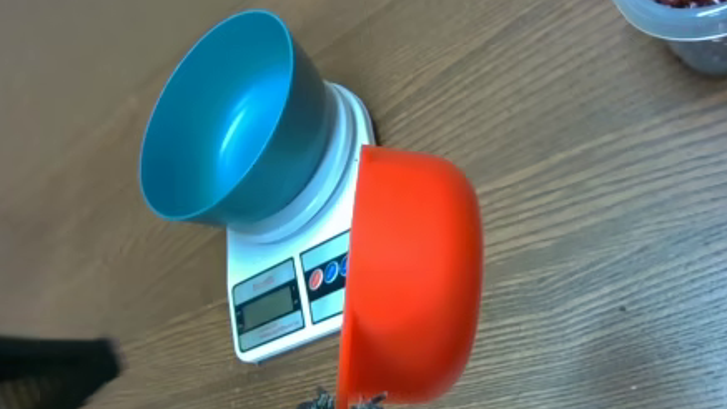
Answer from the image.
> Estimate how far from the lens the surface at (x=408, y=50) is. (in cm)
45.0 cm
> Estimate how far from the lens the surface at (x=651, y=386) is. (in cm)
25.9 cm
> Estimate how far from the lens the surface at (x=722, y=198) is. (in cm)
27.2 cm
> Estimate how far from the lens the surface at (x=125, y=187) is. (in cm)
66.3 cm
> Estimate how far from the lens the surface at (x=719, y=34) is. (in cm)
24.0 cm
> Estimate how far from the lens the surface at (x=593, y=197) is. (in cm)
31.2 cm
